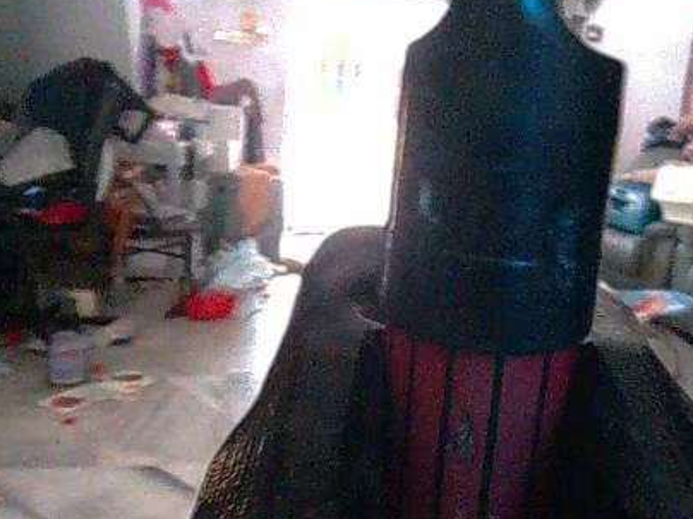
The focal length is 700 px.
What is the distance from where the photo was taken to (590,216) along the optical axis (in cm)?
6.4

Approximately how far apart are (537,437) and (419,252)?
22mm

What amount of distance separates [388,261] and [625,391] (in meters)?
0.028

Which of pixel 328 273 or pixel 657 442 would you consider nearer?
pixel 657 442

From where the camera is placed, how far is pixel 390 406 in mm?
71

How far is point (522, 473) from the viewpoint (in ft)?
0.230

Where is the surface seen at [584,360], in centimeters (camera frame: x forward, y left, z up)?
(7.4, -2.6, -1.1)

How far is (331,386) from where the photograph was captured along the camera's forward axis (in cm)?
6.9

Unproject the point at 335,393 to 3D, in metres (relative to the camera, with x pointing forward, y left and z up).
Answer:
(0.068, 0.001, -0.013)

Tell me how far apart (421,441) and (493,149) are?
30 mm

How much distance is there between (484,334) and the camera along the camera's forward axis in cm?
6.5

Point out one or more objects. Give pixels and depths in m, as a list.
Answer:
- red handle (472,470): 0.069 m

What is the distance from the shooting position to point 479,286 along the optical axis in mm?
64

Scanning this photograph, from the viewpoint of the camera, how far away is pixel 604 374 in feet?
0.234

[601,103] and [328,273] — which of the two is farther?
[328,273]

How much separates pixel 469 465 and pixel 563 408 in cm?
1.2

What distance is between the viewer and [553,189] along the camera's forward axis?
0.203 ft
